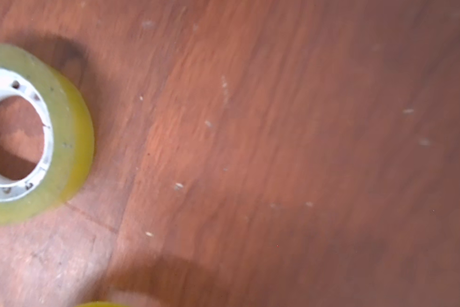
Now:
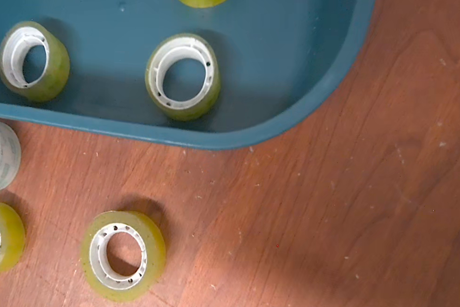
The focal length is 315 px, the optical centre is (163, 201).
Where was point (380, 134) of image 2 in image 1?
out of view
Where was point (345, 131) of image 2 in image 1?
out of view
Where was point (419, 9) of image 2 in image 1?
out of view
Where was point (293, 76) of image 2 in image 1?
out of view
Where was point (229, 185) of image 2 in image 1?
out of view
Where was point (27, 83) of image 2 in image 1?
out of view
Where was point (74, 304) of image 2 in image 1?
out of view
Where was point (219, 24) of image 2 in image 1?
out of view
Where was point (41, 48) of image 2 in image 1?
out of view
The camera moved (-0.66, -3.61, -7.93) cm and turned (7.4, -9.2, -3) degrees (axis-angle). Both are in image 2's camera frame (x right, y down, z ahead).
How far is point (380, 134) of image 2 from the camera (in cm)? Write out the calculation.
In image 1: out of view, so can't triangulate
Depth by eye ≈ 15.9 cm
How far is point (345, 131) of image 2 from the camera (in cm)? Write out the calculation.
In image 1: out of view, so can't triangulate
Depth by eye ≈ 16.3 cm
